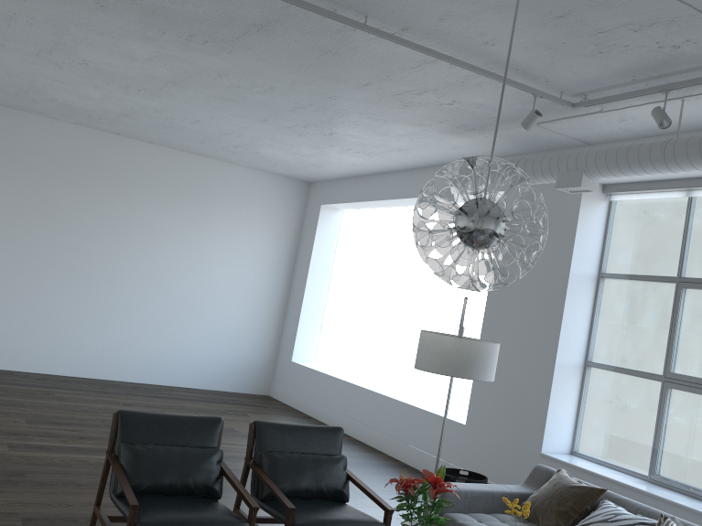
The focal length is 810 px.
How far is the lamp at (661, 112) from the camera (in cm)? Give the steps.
Edges: (665, 92), (669, 126)
True size ≈ 20.7 cm
Apparent size = √((669 − 665)² + (126 − 92)²) = 34 px
Distance from the camera = focal length × true size ÷ apparent size = 810 × 20.7 ÷ 34 = 493.1 cm
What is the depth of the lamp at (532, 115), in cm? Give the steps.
Edges: (536, 96), (521, 126)
True size ≈ 23.1 cm
Apparent size = √((536 − 521)² + (126 − 96)²) = 34 px
Distance from the camera = focal length × true size ÷ apparent size = 810 × 23.1 ÷ 34 = 550.3 cm
